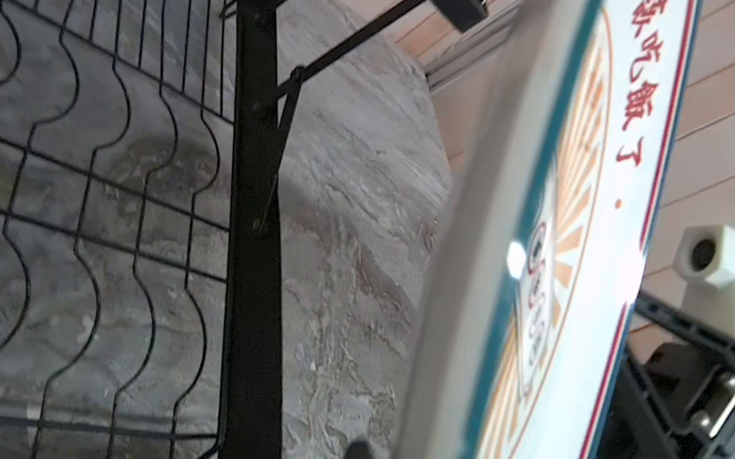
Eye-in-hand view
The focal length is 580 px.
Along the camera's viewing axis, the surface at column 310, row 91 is 61.0 cm out.
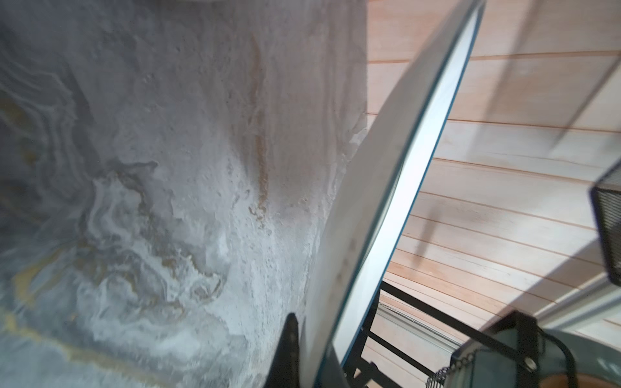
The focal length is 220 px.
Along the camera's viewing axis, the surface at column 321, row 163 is 24.1 cm out.
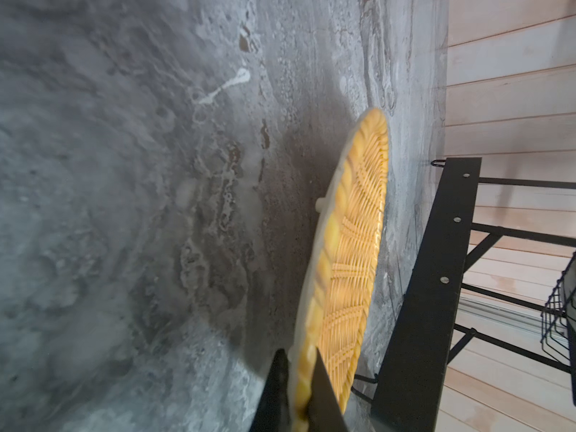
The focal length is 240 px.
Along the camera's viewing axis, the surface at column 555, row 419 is 58.9 cm out.
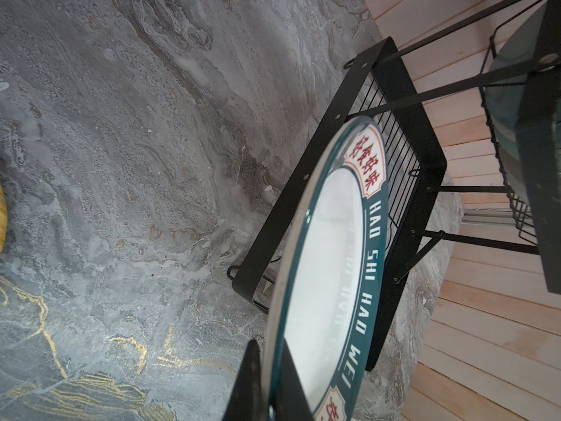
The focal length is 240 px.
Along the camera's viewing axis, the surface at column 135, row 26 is 23.3 cm out.
